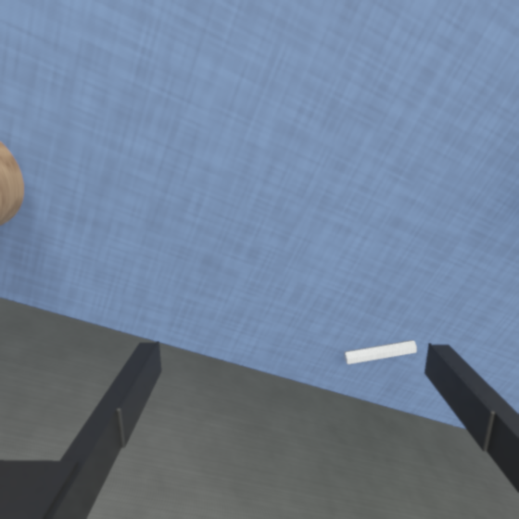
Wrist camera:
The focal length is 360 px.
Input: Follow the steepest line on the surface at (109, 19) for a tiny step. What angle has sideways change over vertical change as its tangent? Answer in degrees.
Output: 90
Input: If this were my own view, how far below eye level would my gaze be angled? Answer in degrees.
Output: 64
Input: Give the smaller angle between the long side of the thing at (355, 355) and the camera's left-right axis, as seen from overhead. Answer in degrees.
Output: 9
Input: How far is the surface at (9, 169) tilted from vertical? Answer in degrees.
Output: 0
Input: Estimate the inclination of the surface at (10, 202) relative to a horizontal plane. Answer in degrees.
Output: 90
